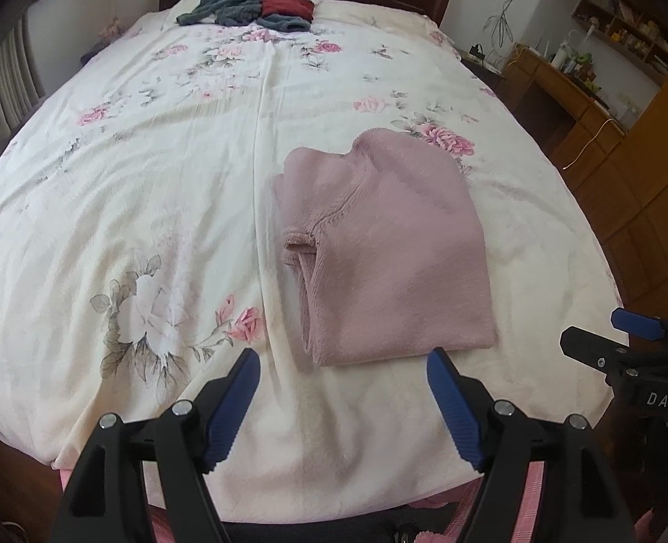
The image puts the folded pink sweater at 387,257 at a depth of 272 millimetres.
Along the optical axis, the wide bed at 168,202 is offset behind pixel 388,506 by 111 millimetres.
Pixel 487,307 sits 272 millimetres from the camera.
